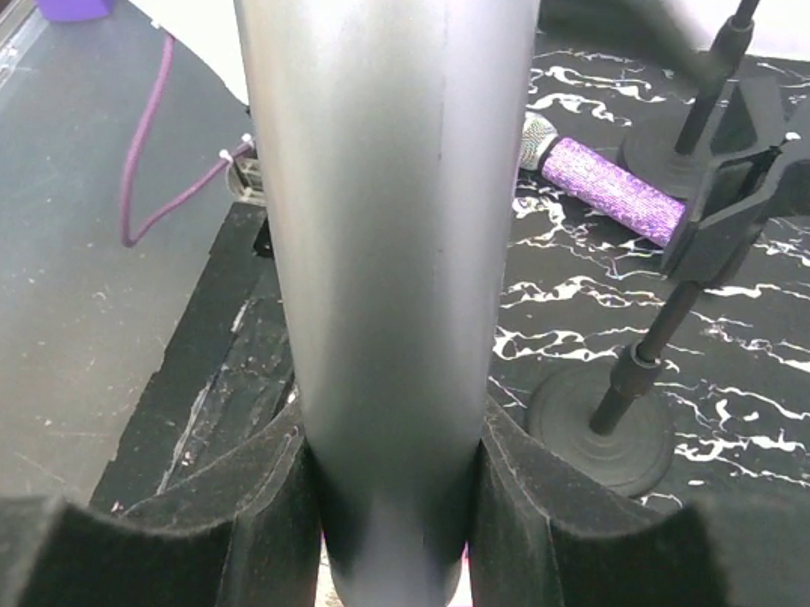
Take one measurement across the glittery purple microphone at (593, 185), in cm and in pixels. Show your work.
Actual span ≈ 3.9 cm
Edge pixels: (584, 201), (607, 161)
Apparent span = sqrt((607 - 584)^2 + (201 - 161)^2) = 46 px
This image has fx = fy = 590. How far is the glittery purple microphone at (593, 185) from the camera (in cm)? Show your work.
Depth = focal length * actual span / apparent span = 590 * 3.9 / 46 = 50.0 cm
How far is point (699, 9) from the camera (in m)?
0.615
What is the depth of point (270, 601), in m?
0.077
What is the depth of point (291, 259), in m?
0.082
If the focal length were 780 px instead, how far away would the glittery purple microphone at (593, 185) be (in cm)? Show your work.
Depth = focal length * actual span / apparent span = 780 * 3.9 / 46 = 66.1 cm
